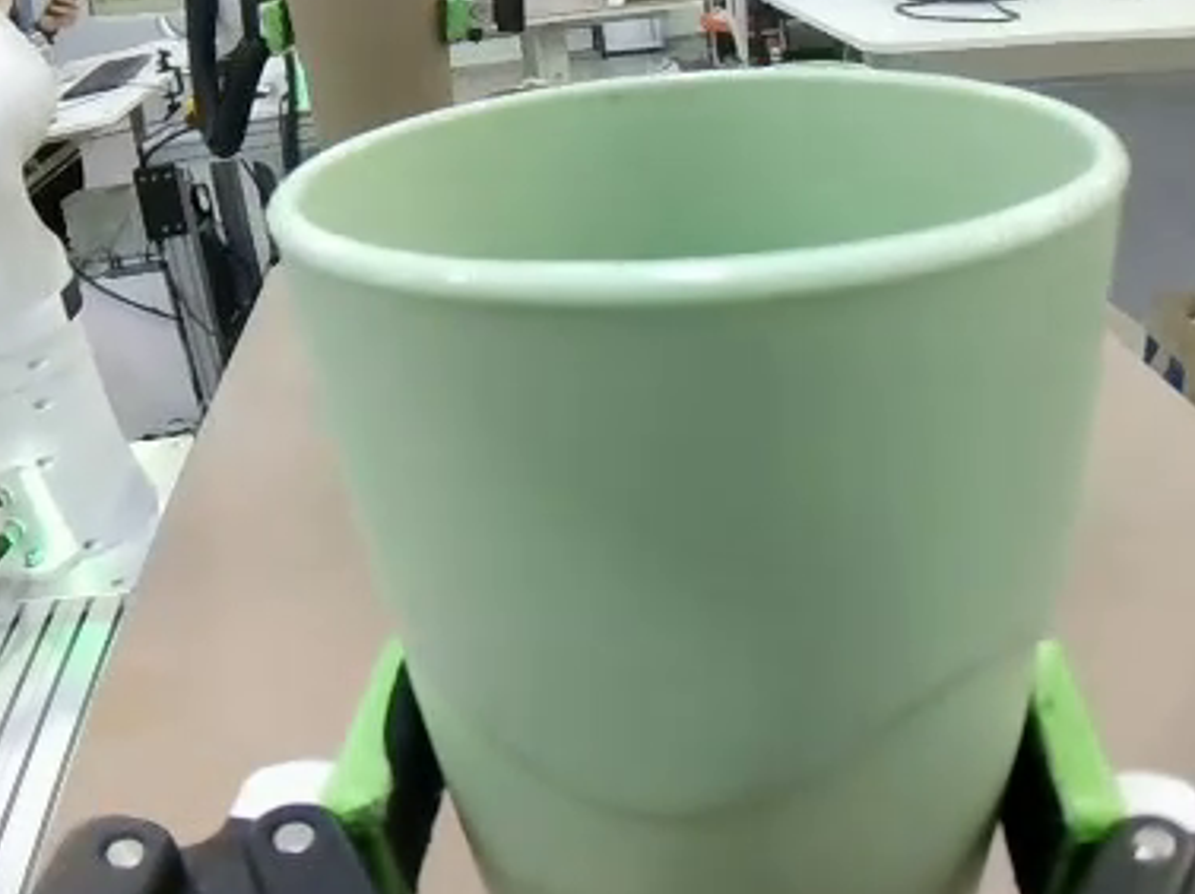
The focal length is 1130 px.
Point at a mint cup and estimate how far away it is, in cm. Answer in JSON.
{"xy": [708, 366], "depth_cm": 6.6}
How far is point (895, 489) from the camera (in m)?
0.072
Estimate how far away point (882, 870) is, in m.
0.090
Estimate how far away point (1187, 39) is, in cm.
175.0
